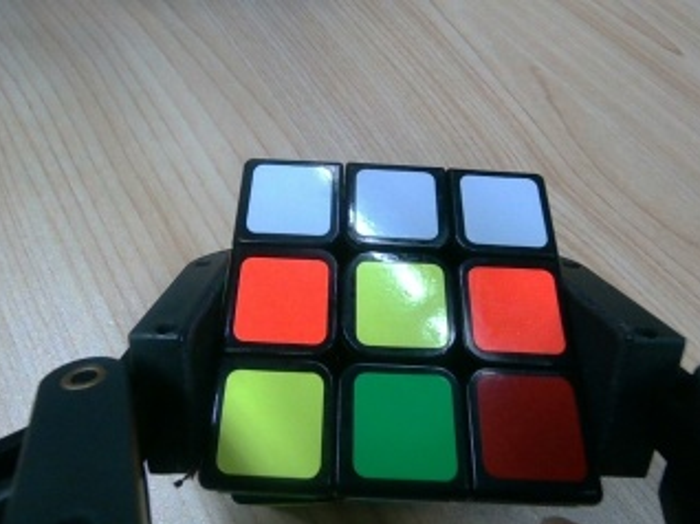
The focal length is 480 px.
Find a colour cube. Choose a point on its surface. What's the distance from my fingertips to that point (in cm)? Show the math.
Where the fingertips would meet: at (369, 291), depth ≈ 11.2 cm
Colour cube: at (399, 395), depth ≈ 6.3 cm
Ahead = object depth - fingertip depth = 6.3 - 11.2 = -4.9 cm
Right of the fingertips ≈ 0.0 cm
Down from the fingertips ≈ 1.1 cm
Distance = sqrt(ahead^2 + right^2 + down^2) = sqrt((-4.9)^2 + 0.0^2 + 1.1^2) = 5.0 cm
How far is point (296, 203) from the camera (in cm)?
7.5
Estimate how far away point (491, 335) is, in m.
0.067
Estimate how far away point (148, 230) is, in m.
0.145
